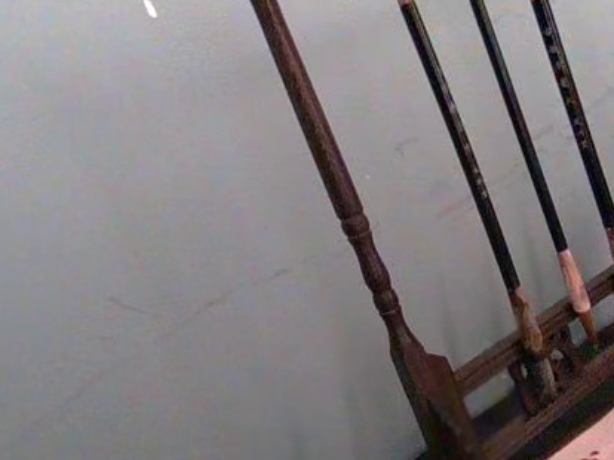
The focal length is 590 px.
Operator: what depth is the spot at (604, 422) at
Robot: 28.3 cm
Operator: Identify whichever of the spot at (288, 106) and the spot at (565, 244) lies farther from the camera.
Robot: the spot at (288, 106)
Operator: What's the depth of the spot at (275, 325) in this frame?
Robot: 36.6 cm
